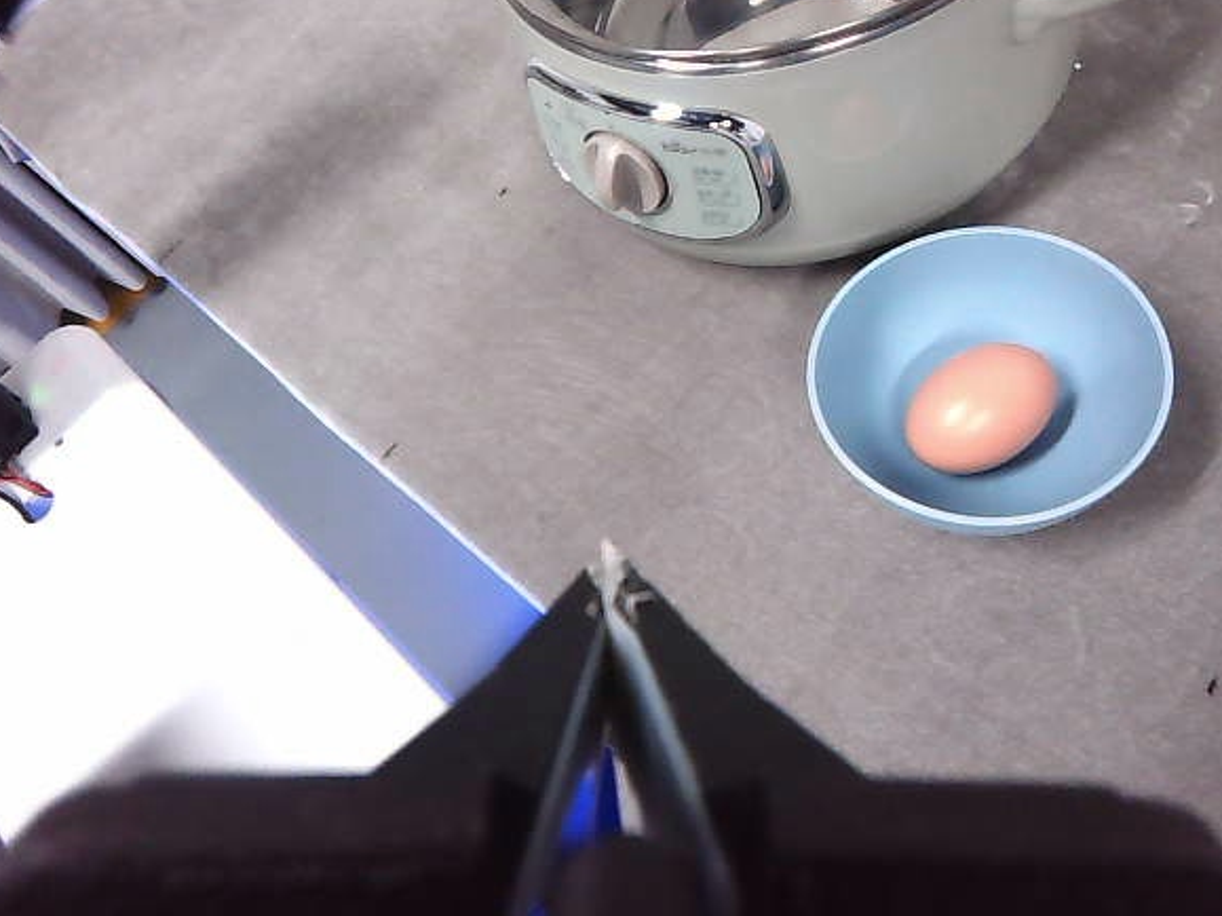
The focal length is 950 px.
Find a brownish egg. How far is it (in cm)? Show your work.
Location: (982, 406)
Endpoints: (917, 454), (1047, 361)
Size in pixels = √((1047 − 917)² + (454 − 361)²) = 160 px
Physical size ≈ 5.8 cm
Depth = focal length × physical size ÷ size in pixels = 950 × 5.8 ÷ 160 = 34.4 cm
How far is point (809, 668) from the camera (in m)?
0.358
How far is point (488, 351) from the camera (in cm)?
47.0
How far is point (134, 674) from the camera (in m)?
0.442
